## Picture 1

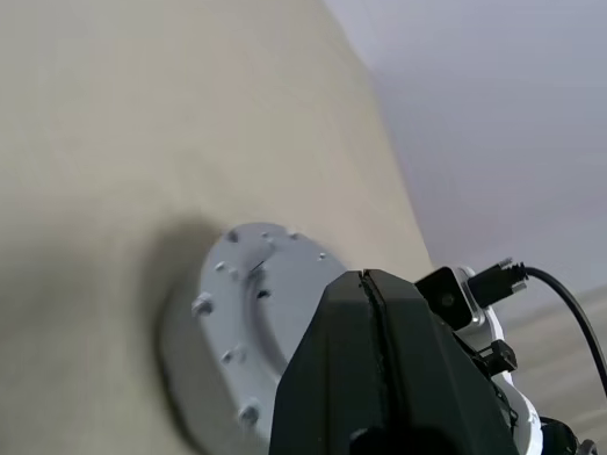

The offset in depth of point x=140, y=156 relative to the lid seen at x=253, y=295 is 28 mm.
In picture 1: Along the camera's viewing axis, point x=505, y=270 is 279 mm out.
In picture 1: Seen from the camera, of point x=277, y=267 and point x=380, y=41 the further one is point x=380, y=41.
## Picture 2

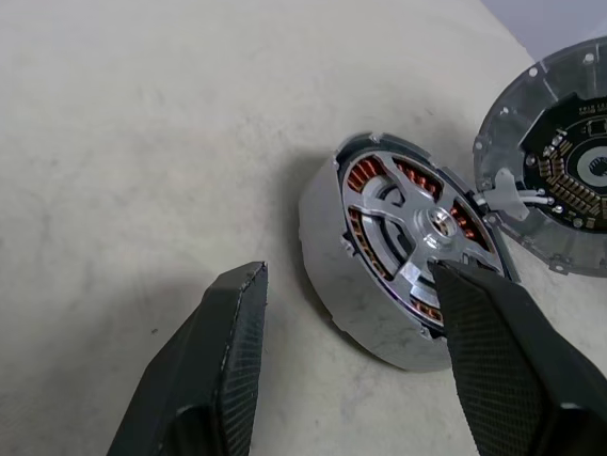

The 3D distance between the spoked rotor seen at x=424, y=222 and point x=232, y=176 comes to 78 mm.
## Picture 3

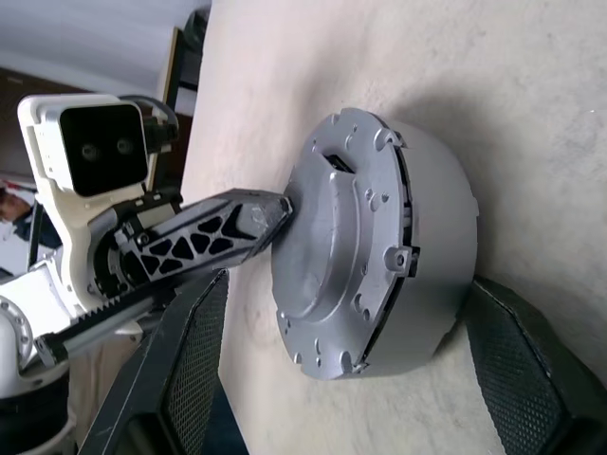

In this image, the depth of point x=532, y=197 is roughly 94 mm.
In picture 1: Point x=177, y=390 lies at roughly 152 mm from the camera.
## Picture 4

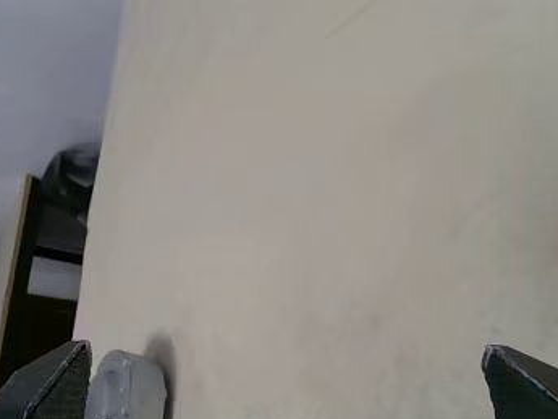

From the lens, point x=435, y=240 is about 189 mm away.
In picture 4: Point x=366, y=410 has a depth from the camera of 198 mm.
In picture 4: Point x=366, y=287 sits 214 mm from the camera.
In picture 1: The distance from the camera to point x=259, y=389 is 145 mm.
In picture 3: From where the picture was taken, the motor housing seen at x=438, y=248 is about 84 mm away.
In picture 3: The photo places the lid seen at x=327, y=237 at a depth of 105 mm.
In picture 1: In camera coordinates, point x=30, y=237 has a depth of 135 mm.
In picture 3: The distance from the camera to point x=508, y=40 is 105 mm.
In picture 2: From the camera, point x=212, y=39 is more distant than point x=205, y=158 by 43 mm.
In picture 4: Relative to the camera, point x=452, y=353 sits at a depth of 173 mm.
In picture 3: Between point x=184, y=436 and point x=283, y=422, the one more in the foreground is point x=184, y=436.
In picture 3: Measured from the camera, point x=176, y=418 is 63 mm away.
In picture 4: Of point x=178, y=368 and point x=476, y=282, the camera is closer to point x=476, y=282.
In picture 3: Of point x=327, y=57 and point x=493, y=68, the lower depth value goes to point x=493, y=68.
